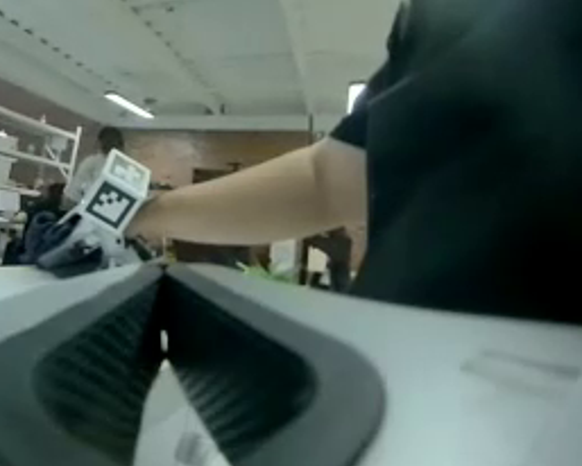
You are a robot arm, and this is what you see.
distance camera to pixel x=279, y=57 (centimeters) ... 352.4
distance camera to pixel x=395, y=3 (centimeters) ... 256.6
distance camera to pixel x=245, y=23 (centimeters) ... 278.8
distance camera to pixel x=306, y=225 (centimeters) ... 44.6
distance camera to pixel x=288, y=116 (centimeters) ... 443.5
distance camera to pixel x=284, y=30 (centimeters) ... 295.1
